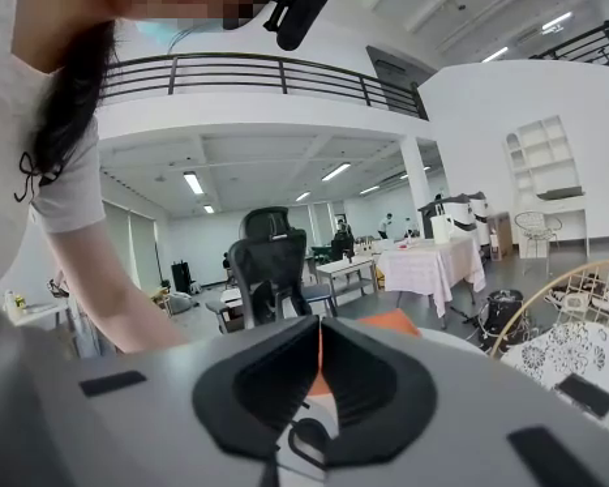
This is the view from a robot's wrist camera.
Of point (467, 178) and point (265, 187), which is a longer way from the camera?

Point (265, 187).

distance from camera to point (445, 246)?

About 1.29 m.

Can you tell how far point (286, 297) is from the camera?

About 1.11 m.

Please estimate how far point (314, 116) lies from point (265, 187).

About 2.80 m.

